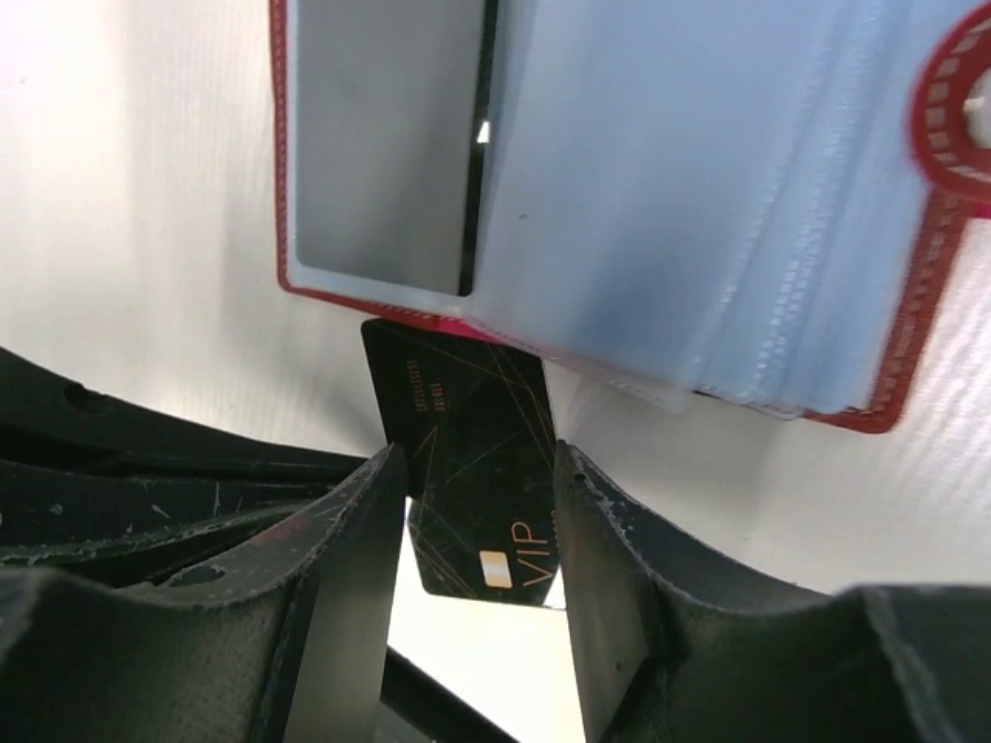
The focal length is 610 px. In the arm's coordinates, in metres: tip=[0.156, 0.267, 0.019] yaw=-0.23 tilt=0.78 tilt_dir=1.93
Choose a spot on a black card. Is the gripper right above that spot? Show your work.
Black card: at (466, 406)
Going straight down, the gripper lands at: (501, 444)
Offset right in the image ~ -0.009 m
Offset up in the image ~ 0.009 m
Image right, in the arm's axes = (cos(yaw), sin(yaw)) = (cos(-0.23), sin(-0.23)) = (0.974, -0.228)
Image up, in the arm's axes = (-sin(yaw), cos(yaw)) = (0.228, 0.974)
Move = offset right * image right + offset up * image up = -0.009 * (0.974, -0.228) + 0.009 * (0.228, 0.974) = (-0.007, 0.011) m
Goal = tip + move = (0.156, 0.267) + (-0.007, 0.011) = (0.149, 0.278) m
Length of the move = sqrt((-0.007)**2 + 0.011**2) = 0.013 m
Lined up (within 0.02 m)? 0.013 < 0.02, so yes
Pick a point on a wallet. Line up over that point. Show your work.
Wallet: at (511, 171)
Going straight down, the gripper lands at: (501, 444)
Offset right in the image ~ 0.009 m
Offset up in the image ~ 0.067 m
Image right, in the arm's axes = (cos(yaw), sin(yaw)) = (cos(-0.23), sin(-0.23)) = (0.974, -0.228)
Image up, in the arm's axes = (-sin(yaw), cos(yaw)) = (0.228, 0.974)
Move = offset right * image right + offset up * image up = 0.009 * (0.974, -0.228) + 0.067 * (0.228, 0.974) = (0.024, 0.063) m
Goal = tip + move = (0.156, 0.267) + (0.024, 0.063) = (0.180, 0.330) m
Length of the move = sqrt(0.024**2 + 0.063**2) = 0.067 m
Lined up already (within 0.02 m)? 0.067 >= 0.02, so no
